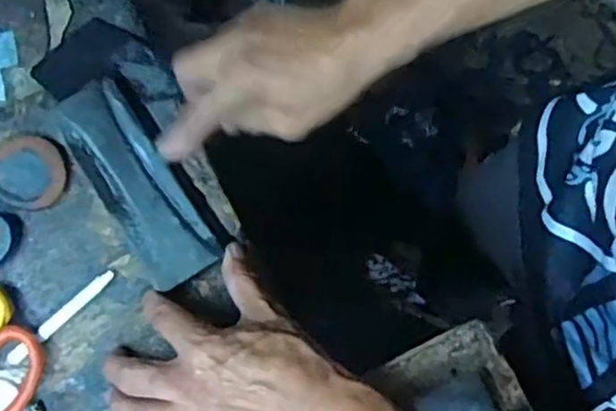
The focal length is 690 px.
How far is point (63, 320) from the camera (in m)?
0.462
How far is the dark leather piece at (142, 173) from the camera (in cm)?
47.7
